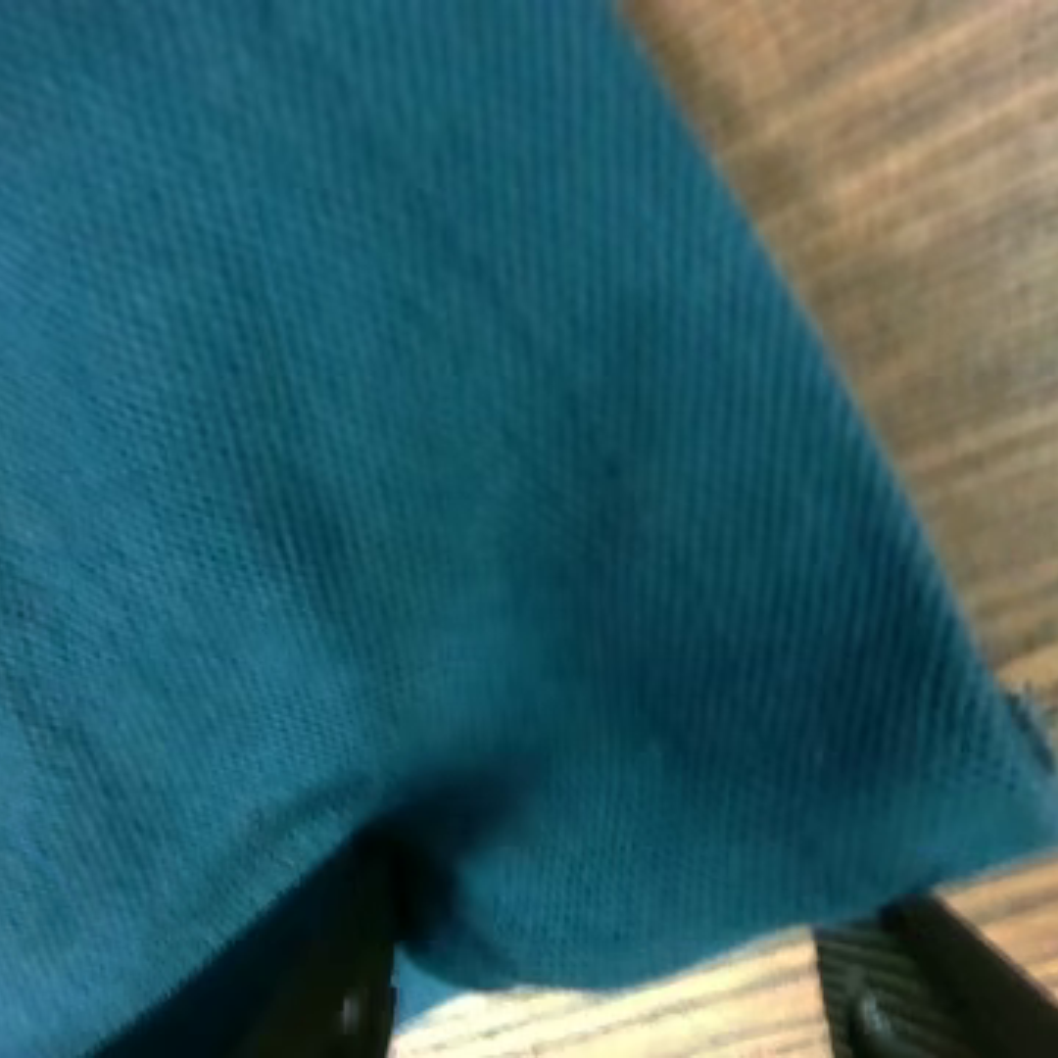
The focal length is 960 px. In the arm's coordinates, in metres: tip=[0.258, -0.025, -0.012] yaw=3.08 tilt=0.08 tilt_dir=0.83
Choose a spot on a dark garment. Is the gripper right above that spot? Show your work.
Dark garment: pixel (298, 504)
Going straight down, the gripper lands at: (623, 875)
Gap right in the image: about -0.025 m
Gap up in the image: about 0.043 m
Image right, in the arm's axes = (cos(yaw), sin(yaw)) = (cos(3.08), sin(3.08)) = (-0.998, 0.062)
Image up, in the arm's axes = (-sin(yaw), cos(yaw)) = (-0.062, -0.998)
Move = gap right * image right + gap up * image up = -0.025 * (-0.998, 0.062) + 0.043 * (-0.062, -0.998) = (0.022, -0.044) m
Goal = tip + move = (0.258, -0.025) + (0.022, -0.044) = (0.280, -0.069) m
Distance to move = sqrt(0.022^2 + (-0.044)^2) = 0.049 m
Lined up (within 0.02 m)? 0.049 >= 0.02, so no
